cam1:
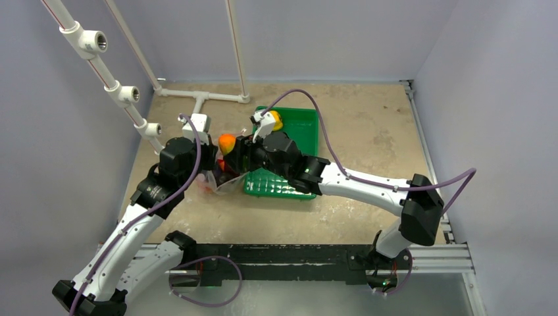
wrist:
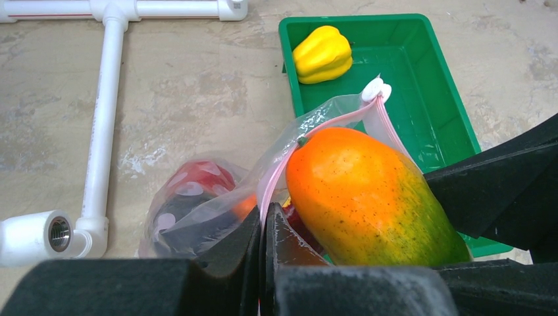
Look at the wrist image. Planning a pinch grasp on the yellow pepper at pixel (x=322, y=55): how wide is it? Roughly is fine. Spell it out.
Eight centimetres
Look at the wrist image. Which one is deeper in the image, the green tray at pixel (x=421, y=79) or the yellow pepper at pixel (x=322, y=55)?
The green tray
